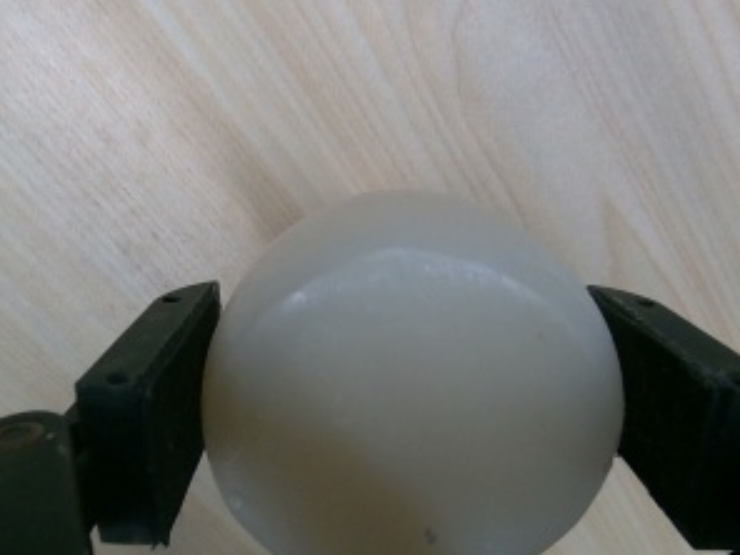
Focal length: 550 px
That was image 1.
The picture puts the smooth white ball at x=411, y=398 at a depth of 75 millimetres.
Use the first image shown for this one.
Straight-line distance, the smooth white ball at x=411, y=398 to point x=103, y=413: 39 millimetres.
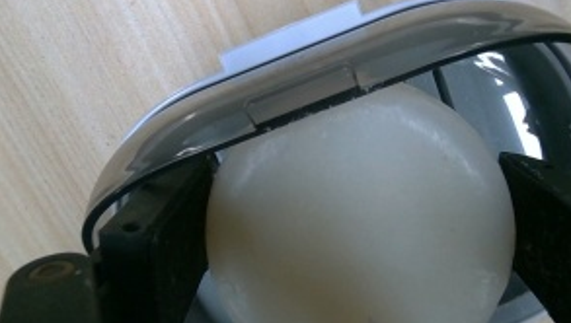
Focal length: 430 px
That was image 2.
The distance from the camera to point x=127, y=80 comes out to 147 millimetres.
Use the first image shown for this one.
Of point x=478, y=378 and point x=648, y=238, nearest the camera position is point x=478, y=378.
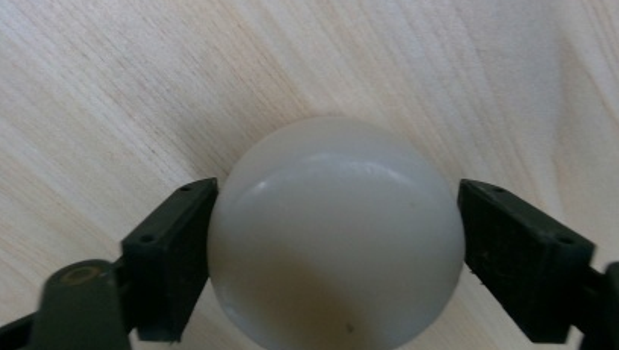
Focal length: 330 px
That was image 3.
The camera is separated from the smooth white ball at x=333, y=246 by 71 millimetres.
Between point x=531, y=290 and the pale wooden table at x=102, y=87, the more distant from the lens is the pale wooden table at x=102, y=87.
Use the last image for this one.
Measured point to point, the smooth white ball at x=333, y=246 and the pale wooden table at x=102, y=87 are 80 millimetres apart.
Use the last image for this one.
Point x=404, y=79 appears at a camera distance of 99 millimetres.
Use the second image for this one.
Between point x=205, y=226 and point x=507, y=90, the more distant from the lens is point x=507, y=90.
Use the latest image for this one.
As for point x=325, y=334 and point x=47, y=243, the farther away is point x=47, y=243.
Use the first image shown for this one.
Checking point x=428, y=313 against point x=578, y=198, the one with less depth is point x=428, y=313.
